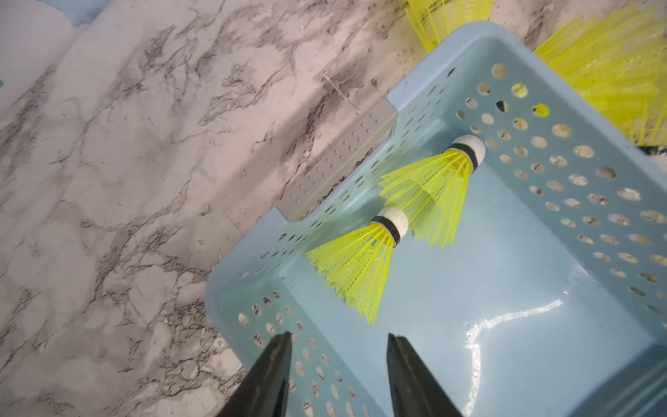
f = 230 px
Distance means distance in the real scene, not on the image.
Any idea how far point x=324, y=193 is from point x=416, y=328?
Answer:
5.3 inches
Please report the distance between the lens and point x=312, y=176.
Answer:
4.9 inches
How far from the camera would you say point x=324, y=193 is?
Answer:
5.2 inches
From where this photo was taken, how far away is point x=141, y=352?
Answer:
8.5 inches
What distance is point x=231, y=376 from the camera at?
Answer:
8.1 inches
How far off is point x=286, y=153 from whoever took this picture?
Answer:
8.4 inches
